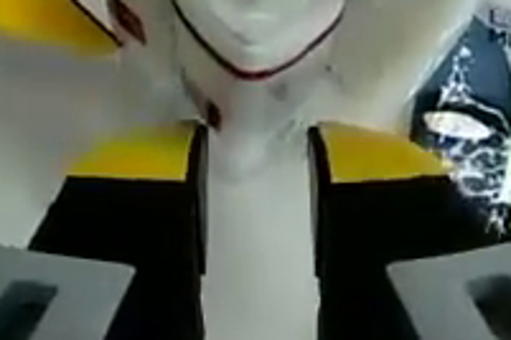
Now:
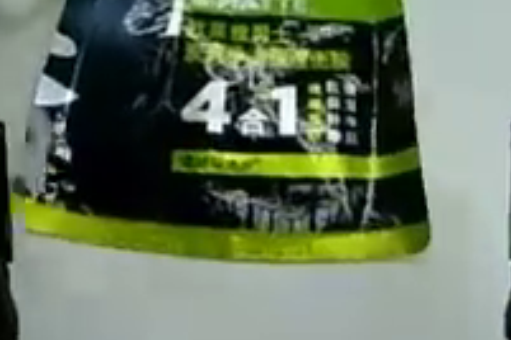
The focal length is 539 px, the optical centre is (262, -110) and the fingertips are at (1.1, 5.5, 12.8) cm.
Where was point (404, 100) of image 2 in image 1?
out of view
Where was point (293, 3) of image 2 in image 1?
out of view
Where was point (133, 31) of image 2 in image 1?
[466, 191]
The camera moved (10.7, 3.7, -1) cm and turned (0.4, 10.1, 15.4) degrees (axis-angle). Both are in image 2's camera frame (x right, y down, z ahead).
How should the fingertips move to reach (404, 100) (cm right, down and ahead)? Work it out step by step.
Match in image 1: out of view, so can't triangulate
Depth by eye: about 15.1 cm
Right of the camera: about 4.3 cm
Down from the camera: about 6.4 cm
Offset = (right, down, depth) - fingertips = (4.3, 6.4, 15.1) - (1.1, 5.5, 12.8) = (3.2, 0.9, 2.3) cm
Between the fingers? no
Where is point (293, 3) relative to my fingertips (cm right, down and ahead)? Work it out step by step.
Match in image 1: out of view, so can't triangulate
Depth by eye: about 17.7 cm
Right of the camera = (x - centre x) * depth / focal length = (293 - 262) * 17.7 / 539 = 1.0 cm
Down from the camera = (y - centre y) * depth / focal length = (3 - (-110)) * 17.7 / 539 = 3.7 cm
Offset = (right, down, depth) - fingertips = (1.0, 3.7, 17.7) - (1.1, 5.5, 12.8) = (-0.1, -1.8, 4.9) cm
Between the fingers? no
